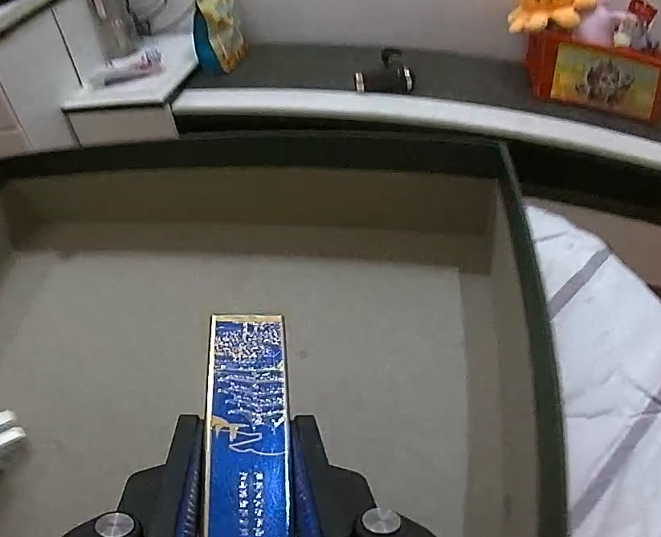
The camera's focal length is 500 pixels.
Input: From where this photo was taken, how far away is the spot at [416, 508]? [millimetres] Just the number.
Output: 156
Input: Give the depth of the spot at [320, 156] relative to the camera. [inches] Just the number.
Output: 8.9
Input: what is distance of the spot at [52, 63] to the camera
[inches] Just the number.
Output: 38.7
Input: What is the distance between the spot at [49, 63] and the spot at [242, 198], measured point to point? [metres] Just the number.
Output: 1.054
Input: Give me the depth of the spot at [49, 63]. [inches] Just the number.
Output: 38.3
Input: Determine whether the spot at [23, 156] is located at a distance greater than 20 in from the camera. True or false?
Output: False
